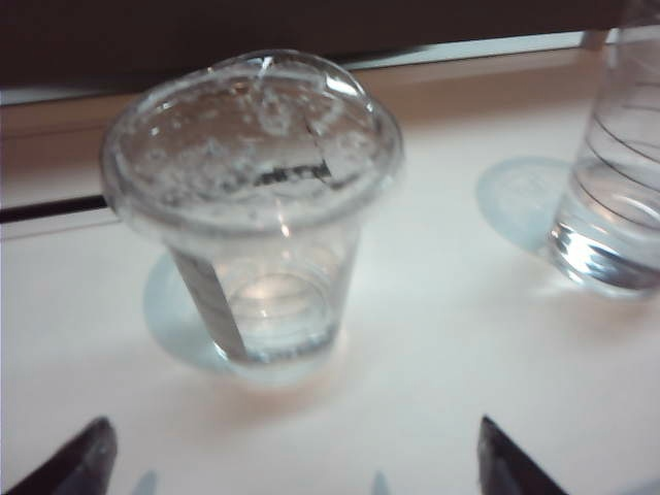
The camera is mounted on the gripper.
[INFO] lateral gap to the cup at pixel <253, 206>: left 17 mm
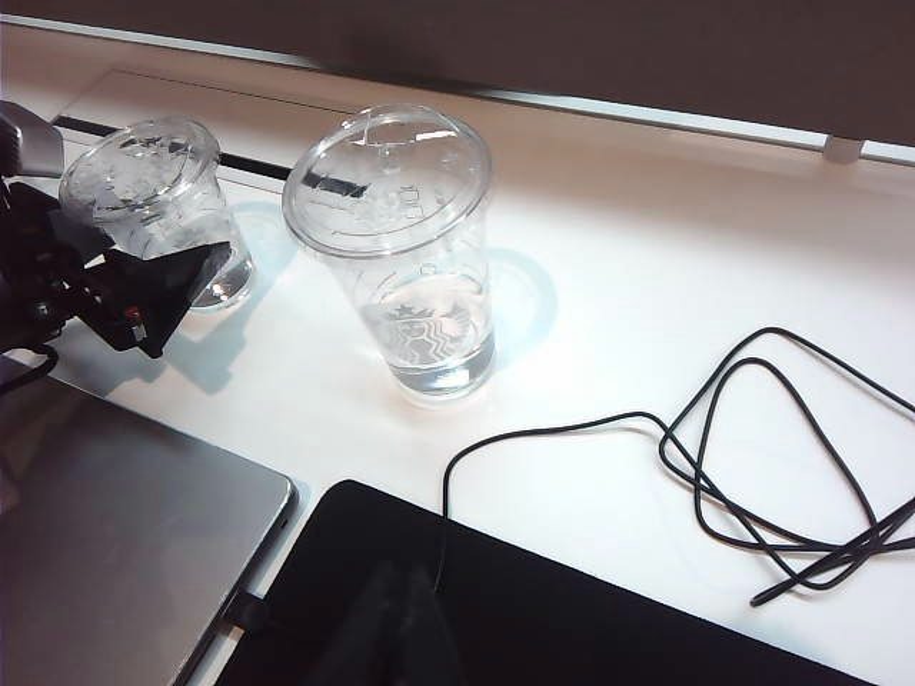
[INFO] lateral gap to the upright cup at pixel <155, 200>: left 177 mm
